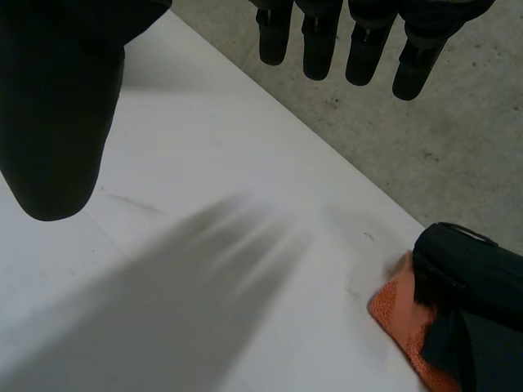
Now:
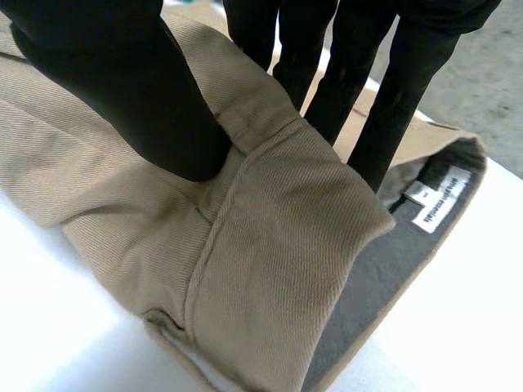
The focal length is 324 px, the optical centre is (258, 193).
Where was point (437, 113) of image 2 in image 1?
[289, 101]
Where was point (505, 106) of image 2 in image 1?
[336, 99]
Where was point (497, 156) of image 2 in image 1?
[331, 141]
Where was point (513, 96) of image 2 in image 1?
[341, 91]
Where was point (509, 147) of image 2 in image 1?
[339, 134]
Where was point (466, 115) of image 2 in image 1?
[309, 105]
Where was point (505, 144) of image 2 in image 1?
[337, 131]
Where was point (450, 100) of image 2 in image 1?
[298, 91]
